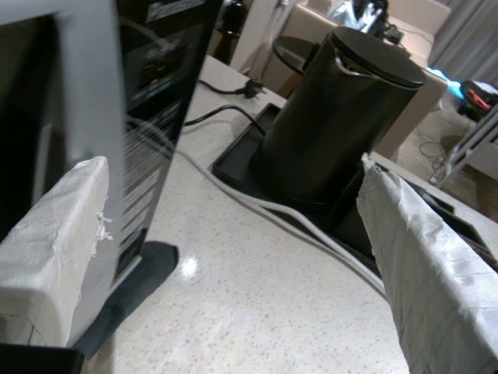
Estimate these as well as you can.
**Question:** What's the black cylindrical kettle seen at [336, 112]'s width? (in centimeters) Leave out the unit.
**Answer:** 11.5

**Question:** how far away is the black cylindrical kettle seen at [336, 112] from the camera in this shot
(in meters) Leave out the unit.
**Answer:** 0.424

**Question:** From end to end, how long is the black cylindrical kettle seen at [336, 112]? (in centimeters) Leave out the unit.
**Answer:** 21.6

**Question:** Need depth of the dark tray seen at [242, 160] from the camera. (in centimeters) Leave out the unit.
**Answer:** 53.7

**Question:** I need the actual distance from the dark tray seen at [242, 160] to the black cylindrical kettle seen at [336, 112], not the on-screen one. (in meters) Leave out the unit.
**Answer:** 0.152

